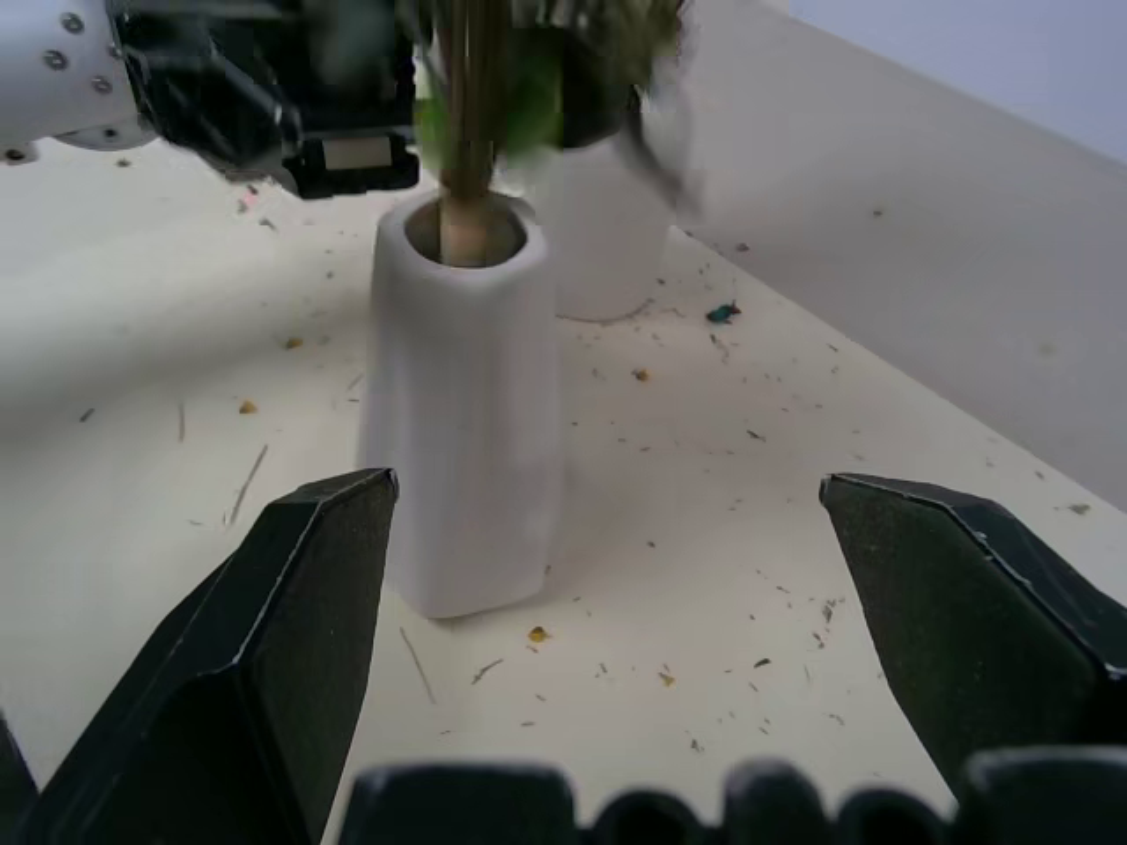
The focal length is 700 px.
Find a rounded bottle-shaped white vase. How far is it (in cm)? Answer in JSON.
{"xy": [464, 386], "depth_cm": 17.5}
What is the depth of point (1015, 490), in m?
0.333
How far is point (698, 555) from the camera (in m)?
0.287
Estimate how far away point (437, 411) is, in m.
0.181
